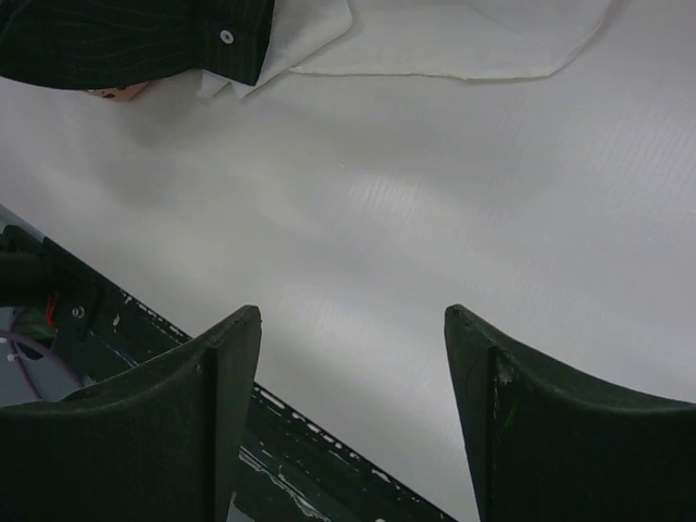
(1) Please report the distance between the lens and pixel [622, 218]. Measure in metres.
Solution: Around 0.285 metres.
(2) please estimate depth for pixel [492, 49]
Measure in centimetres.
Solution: Around 32.0 centimetres.
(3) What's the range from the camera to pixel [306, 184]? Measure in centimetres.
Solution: Around 38.5 centimetres.
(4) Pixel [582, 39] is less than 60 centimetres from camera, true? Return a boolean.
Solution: True
